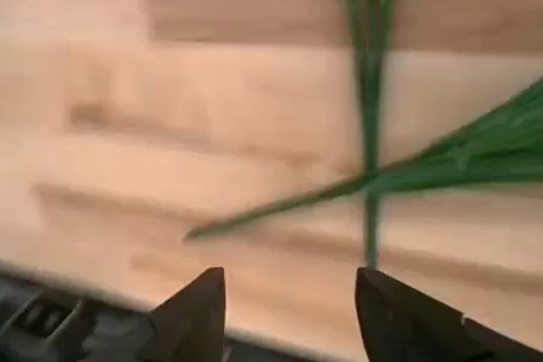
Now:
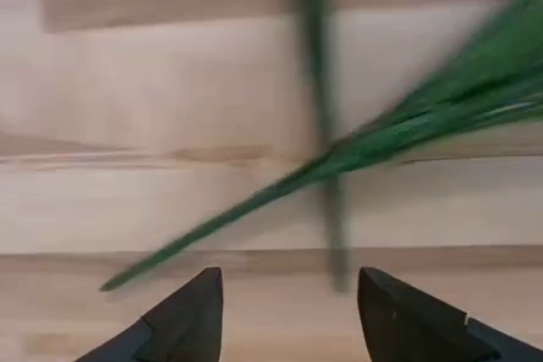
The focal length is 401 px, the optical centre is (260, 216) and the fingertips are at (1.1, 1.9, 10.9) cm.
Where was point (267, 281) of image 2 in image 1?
[309, 258]
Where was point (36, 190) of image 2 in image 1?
[141, 157]
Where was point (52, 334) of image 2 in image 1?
[149, 258]
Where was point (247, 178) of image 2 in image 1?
[300, 175]
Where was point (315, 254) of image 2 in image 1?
[352, 246]
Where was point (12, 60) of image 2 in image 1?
[127, 60]
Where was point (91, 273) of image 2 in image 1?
[178, 224]
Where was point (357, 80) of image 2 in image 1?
[404, 112]
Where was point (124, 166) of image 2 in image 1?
[204, 150]
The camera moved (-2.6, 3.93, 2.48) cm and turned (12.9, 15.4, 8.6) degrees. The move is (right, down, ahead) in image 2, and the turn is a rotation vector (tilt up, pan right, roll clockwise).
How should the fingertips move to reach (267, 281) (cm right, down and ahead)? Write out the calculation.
Match in image 1: (309, 258)
Lens distortion: small
Corrected for the turn = (309, 258) rotated by (-12.9, -15.4, -8.6) degrees = (213, 353)
Disparity in y = 353 - 281 = 72 px
Pixels from centre = 353 - 216 = 137 px
Depth = (focal length · move down - pixels from centre · move ahead) / disparity = (401 · 3.93 - 137 · 2.48) / 72 = (1575.93 - 339.76) / 72 = 1236.17 / 72 = 17.2 cm
Right of the camera = (x - centre x) · depth / focal length = (267 - 260) · 17.2 / 401 = 0.3 cm
Down from the camera = (y - centre y) · depth / focal length = (281 - 216) · 17.2 / 401 = 2.8 cm
Offset = (right, down, depth) - fingertips = (0.3, 2.8, 17.2) - (1.1, 1.9, 10.9) = (-0.8, 0.9, 6.3) cm
Between the fingers? no
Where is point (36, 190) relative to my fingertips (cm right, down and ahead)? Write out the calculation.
Match in image 1: (141, 157)
Lens distortion: small
Corrected for the turn = (141, 157) rotated by (-12.9, -15.4, -8.6) degrees = (9, 276)
Disparity in y = 276 - 190 = 86 px
Pixels from centre = 276 - 216 = 60 px
Depth = (focal length · move down - pixels from centre · move ahead) / disparity = (401 · 3.93 - 60 · 2.48) / 86 = (1575.93 - 148.8) / 86 = 1427.13 / 86 = 16.6 cm
Right of the camera = (x - centre x) · depth / focal length = (36 - 260) · 16.6 / 401 = -9.3 cm
Down from the camera = (y - centre y) · depth / focal length = (190 - 216) · 16.6 / 401 = -1.1 cm
Offset = (right, down, depth) - fingertips = (-9.3, -1.1, 16.6) - (1.1, 1.9, 10.9) = (-10.4, -3.0, 5.7) cm
Between the fingers? no
